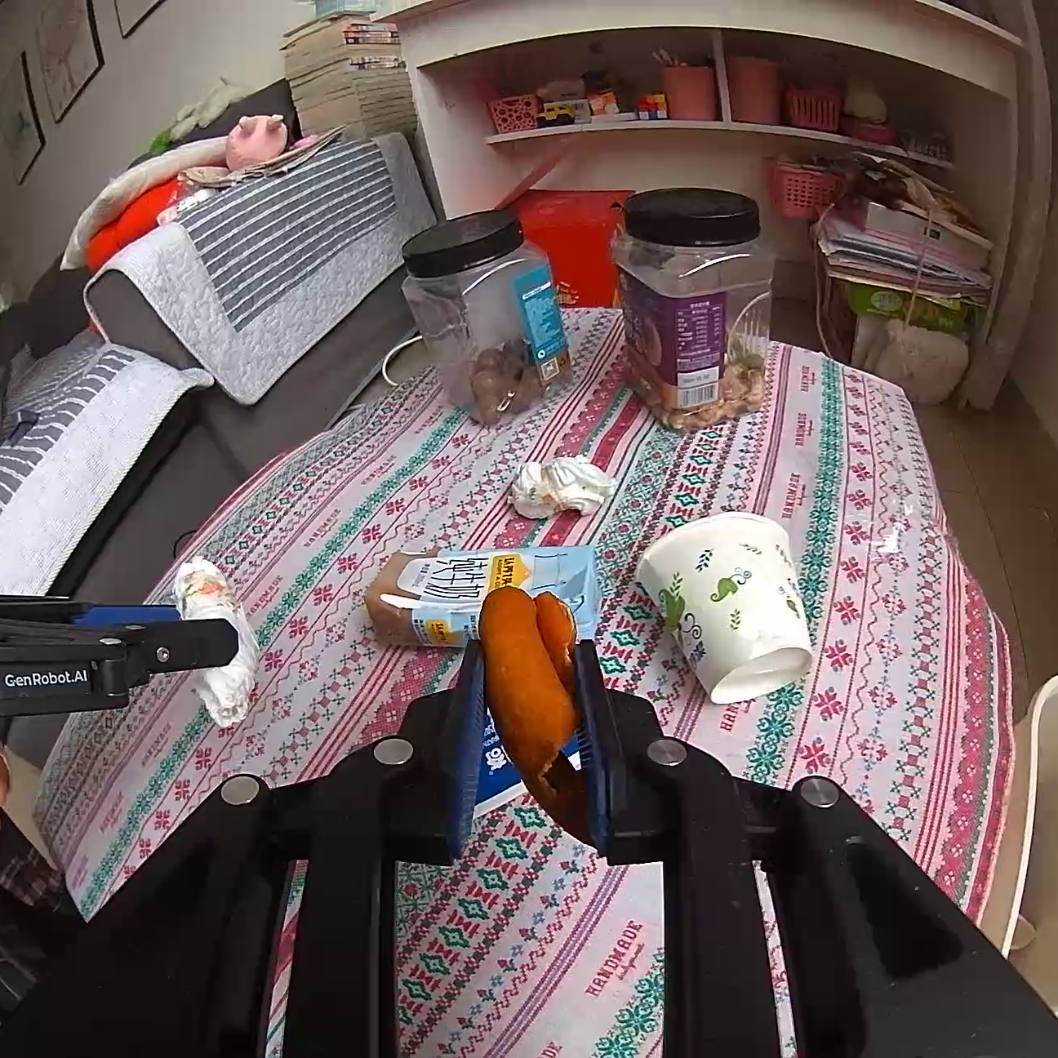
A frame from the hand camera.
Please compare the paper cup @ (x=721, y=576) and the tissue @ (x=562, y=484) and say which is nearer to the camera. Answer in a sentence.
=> For the paper cup @ (x=721, y=576) versus the tissue @ (x=562, y=484), closer to the camera is the paper cup.
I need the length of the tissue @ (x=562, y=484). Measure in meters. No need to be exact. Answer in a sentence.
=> Taking its longest dimension, the tissue @ (x=562, y=484) measures about 0.07 m.
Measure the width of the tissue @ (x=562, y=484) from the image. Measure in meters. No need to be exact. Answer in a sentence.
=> Measured across, the tissue @ (x=562, y=484) comes to 0.03 m.
